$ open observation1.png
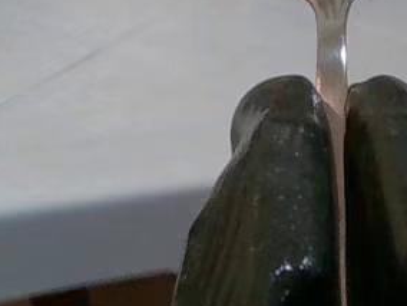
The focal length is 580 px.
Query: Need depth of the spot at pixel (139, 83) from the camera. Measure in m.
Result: 0.290 m
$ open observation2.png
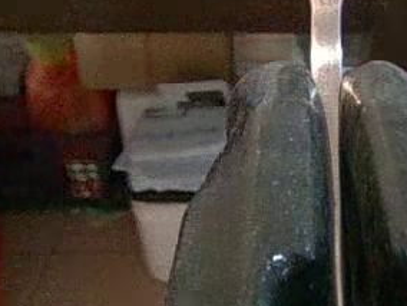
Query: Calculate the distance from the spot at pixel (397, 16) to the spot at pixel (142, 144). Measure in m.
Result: 0.611 m
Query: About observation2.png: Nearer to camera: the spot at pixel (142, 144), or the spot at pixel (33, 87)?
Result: The spot at pixel (142, 144)
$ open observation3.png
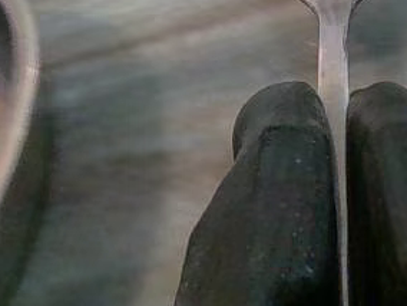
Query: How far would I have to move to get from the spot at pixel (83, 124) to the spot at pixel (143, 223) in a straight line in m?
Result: 0.035 m
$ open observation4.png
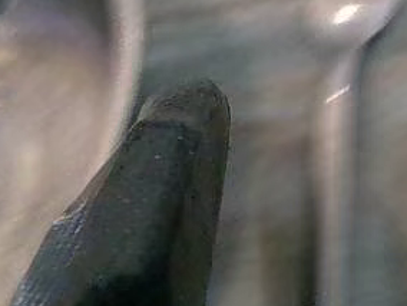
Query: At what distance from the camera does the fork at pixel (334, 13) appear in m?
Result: 0.128 m
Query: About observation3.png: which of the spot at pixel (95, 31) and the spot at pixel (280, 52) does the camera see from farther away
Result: The spot at pixel (95, 31)
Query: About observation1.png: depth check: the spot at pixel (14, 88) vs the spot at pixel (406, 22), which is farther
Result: The spot at pixel (406, 22)
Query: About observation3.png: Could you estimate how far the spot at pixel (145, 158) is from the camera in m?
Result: 0.126 m
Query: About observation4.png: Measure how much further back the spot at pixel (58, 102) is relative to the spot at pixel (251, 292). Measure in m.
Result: 0.044 m
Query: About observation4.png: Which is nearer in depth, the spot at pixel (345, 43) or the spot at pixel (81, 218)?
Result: The spot at pixel (81, 218)
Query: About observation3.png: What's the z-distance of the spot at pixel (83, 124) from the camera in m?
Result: 0.142 m
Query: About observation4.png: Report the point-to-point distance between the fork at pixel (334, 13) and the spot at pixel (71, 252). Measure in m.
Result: 0.087 m
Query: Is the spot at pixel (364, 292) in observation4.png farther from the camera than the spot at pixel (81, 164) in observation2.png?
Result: No
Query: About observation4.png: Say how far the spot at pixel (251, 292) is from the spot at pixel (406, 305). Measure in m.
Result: 0.027 m
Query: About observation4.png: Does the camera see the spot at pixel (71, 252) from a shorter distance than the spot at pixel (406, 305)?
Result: Yes
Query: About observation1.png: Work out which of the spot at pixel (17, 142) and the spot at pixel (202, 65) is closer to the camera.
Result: The spot at pixel (17, 142)
